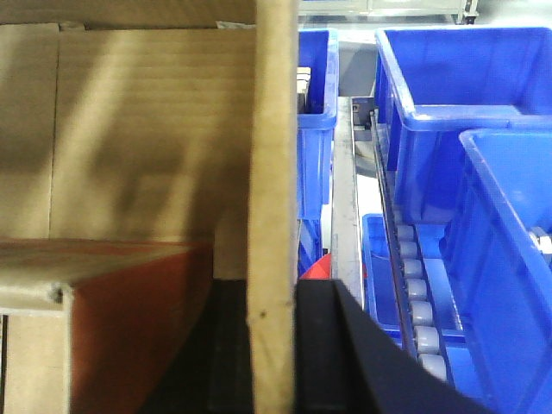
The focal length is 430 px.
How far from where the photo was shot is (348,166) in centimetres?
71.7

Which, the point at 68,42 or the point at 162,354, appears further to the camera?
the point at 68,42

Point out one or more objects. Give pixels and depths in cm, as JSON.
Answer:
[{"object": "smaller cardboard-edged carton", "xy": [130, 320], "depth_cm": 13.1}]

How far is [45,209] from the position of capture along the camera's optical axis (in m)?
0.276

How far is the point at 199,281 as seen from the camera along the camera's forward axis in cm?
23.2

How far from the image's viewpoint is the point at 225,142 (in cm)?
26.3

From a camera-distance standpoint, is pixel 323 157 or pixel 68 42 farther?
pixel 323 157

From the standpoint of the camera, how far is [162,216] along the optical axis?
0.261 meters

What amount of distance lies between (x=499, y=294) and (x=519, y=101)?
24.79 inches

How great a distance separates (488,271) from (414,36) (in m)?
0.589

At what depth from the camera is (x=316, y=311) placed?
0.095 metres

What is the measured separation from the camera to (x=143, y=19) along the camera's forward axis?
0.866ft

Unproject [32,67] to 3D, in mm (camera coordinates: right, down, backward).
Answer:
(-160, -83, -281)

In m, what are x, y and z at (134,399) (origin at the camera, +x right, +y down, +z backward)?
(-0.046, 0.067, -0.139)

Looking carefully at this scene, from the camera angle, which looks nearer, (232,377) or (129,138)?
(232,377)

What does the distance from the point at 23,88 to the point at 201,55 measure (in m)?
0.123

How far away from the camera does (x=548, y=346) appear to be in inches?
12.05

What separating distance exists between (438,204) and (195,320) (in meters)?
0.480
